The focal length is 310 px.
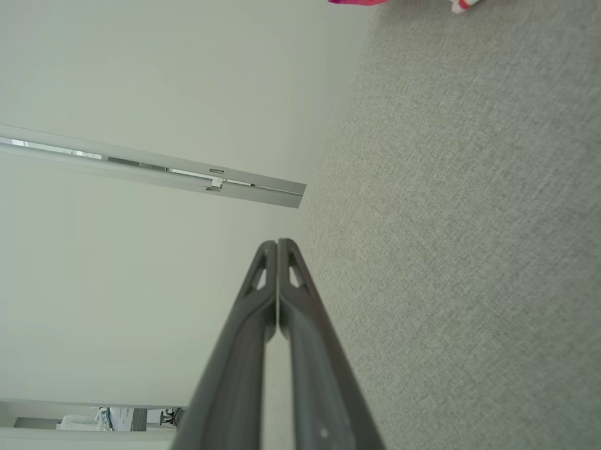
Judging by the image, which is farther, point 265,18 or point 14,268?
point 14,268

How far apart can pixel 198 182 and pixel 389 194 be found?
0.615 m

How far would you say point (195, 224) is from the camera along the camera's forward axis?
818 millimetres

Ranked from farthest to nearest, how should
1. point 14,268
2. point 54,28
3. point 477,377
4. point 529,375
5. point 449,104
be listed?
1. point 14,268
2. point 54,28
3. point 449,104
4. point 477,377
5. point 529,375

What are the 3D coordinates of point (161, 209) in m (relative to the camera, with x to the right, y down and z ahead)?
(-0.360, -0.041, 0.777)

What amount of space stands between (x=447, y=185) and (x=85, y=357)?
49.52 inches

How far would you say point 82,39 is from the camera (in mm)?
558

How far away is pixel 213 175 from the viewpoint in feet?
2.491

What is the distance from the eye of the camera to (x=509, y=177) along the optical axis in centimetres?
15.5

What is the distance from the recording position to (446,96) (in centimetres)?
20.2

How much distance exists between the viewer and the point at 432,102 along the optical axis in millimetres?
213

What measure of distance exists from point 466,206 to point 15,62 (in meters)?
0.827

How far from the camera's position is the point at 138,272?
33.97 inches

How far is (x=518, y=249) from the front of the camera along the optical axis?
14.7cm

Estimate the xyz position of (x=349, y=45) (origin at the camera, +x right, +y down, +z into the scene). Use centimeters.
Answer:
(10.3, -38.1, 66.5)

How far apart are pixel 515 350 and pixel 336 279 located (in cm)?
16.2

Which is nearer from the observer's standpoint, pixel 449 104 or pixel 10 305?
pixel 449 104

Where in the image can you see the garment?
(357,0)
